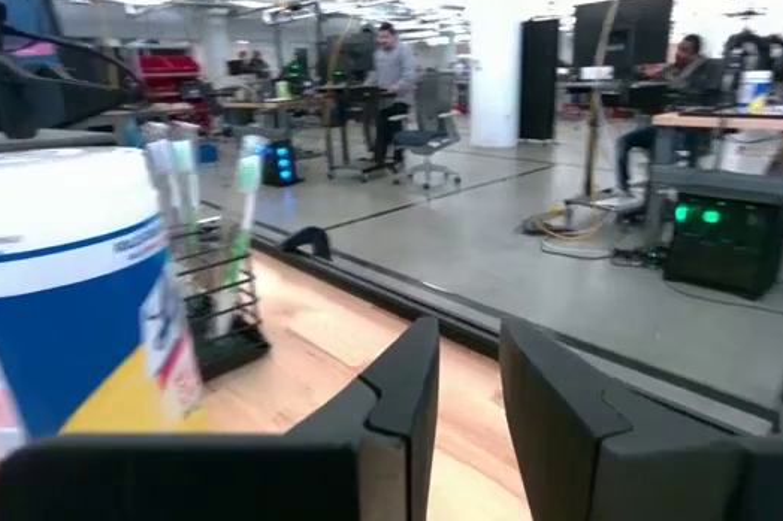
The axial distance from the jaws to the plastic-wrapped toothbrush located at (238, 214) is 30.4cm.
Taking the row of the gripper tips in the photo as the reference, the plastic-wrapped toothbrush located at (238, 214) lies above it.
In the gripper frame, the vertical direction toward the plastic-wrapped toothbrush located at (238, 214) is down.
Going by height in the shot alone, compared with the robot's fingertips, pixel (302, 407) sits lower.
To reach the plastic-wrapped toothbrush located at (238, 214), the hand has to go left.
